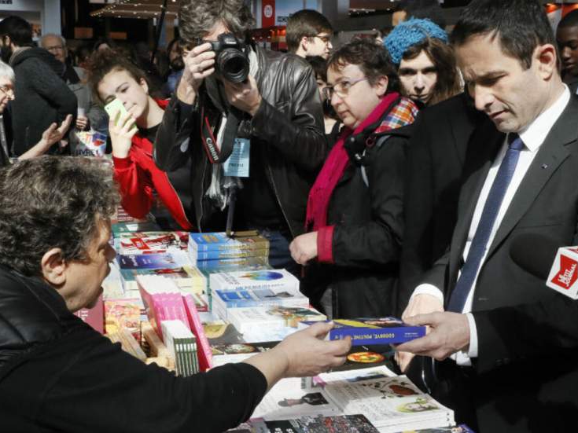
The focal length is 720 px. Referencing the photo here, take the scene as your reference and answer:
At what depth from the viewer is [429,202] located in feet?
8.07

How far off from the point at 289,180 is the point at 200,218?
1.56 ft

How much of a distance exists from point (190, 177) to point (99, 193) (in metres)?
1.70

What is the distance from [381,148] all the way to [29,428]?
1.68 metres

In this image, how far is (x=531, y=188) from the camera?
71.0 inches

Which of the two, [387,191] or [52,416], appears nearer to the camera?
[52,416]

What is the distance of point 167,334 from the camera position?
2017 mm

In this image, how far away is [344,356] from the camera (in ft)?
5.69

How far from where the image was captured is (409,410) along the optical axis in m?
1.76

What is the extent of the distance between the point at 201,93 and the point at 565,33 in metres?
2.52

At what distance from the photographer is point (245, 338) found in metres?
2.20

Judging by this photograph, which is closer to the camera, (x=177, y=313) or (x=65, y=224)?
(x=65, y=224)

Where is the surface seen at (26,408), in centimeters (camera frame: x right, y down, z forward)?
(-47, 34, 128)

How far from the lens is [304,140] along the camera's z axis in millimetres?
2823

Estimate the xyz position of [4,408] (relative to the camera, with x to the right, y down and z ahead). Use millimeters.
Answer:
(-512, 345, 1288)

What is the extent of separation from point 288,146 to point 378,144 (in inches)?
14.2

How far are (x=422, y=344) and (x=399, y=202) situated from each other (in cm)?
94

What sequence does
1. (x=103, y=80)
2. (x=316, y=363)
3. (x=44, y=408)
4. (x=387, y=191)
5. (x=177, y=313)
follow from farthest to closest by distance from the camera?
(x=103, y=80), (x=387, y=191), (x=177, y=313), (x=316, y=363), (x=44, y=408)

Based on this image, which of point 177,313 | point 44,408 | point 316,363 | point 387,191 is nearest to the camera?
point 44,408

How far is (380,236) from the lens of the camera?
8.57 feet

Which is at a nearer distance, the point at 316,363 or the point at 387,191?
the point at 316,363

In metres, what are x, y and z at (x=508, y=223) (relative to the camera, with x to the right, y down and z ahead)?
(0.54, 0.02, 1.81)

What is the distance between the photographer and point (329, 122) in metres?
4.22
